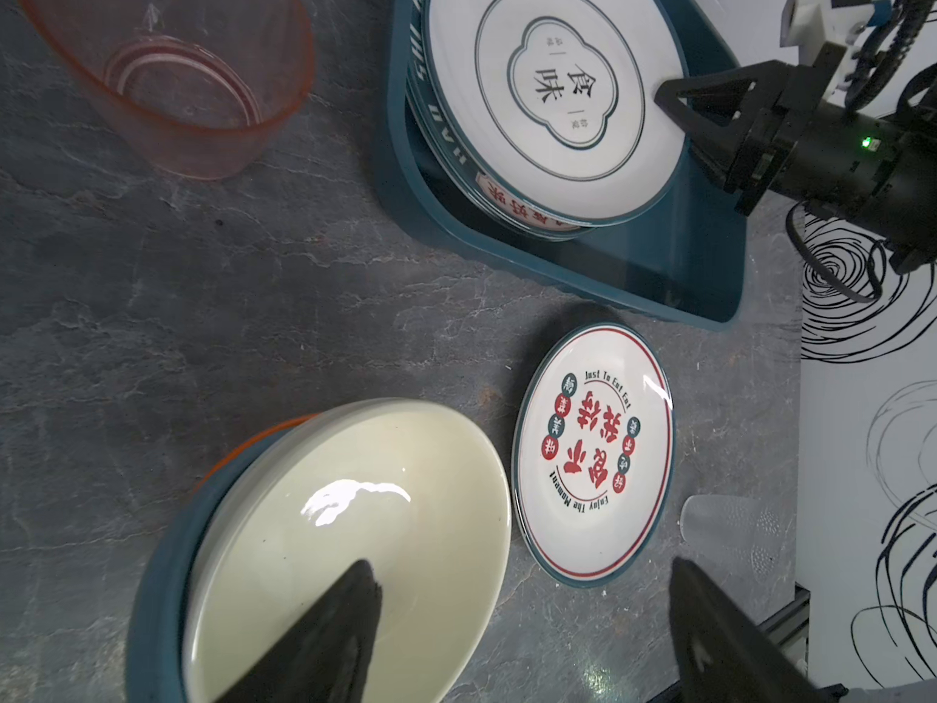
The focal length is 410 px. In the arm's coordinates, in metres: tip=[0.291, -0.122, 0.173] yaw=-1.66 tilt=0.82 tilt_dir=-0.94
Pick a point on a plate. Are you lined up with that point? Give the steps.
Plate: at (596, 423)
Where the gripper would land if lowered vertically: (362, 478)
Gap right in the picture ≈ 0.217 m
Gap up in the picture ≈ -0.004 m
Picture right, in the arm's axes = (cos(yaw), sin(yaw)) = (cos(-1.66), sin(-1.66)) = (-0.089, -0.996)
Picture up, in the arm's axes = (-sin(yaw), cos(yaw)) = (0.996, -0.089)
Move = gap right × picture right + gap up × picture up = 0.217 × (-0.089, -0.996) + (-0.004) × (0.996, -0.089) = (-0.023, -0.216) m
Target = tip + move = (0.291, -0.122) + (-0.023, -0.216) = (0.268, -0.338) m
Distance to move = √((-0.023)² + (-0.216)²) = 0.217 m
Lined up (within 0.02 m)? 0.217 ≥ 0.02, so no
